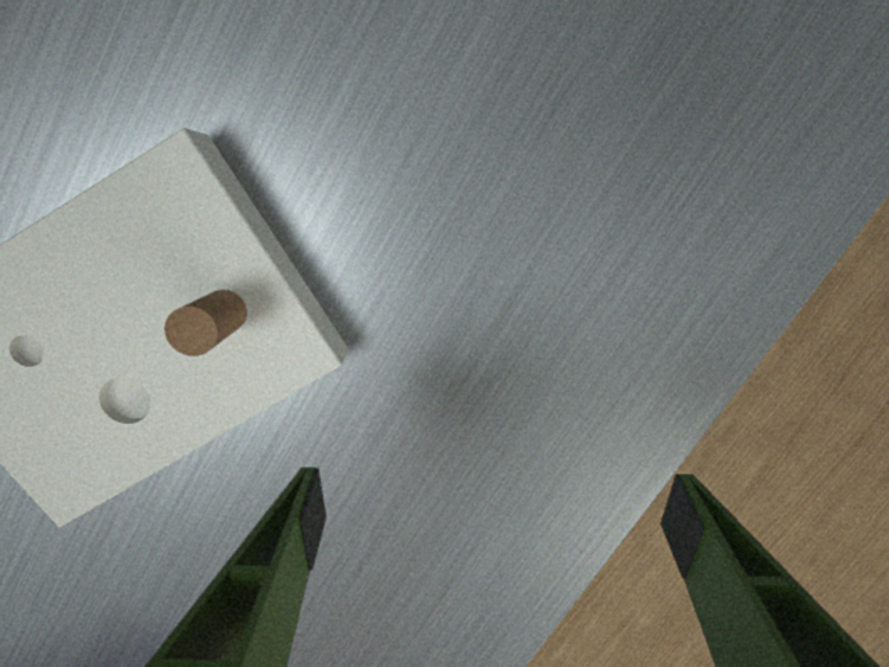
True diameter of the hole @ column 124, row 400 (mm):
15 mm
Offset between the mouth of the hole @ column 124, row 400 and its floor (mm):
4 mm
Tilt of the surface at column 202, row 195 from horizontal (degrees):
0°
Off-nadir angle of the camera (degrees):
15°
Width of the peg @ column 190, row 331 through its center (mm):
13 mm
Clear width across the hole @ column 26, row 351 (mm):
10 mm
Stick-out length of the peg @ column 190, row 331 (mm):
24 mm
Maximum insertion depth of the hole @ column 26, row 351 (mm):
4 mm
